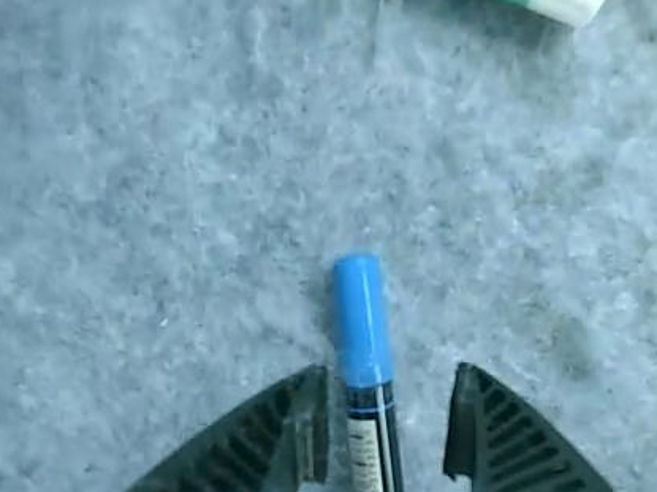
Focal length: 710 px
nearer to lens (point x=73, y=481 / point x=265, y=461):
Point x=265, y=461
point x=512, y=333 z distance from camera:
15 cm
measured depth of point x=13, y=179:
15 cm
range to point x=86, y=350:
15 cm
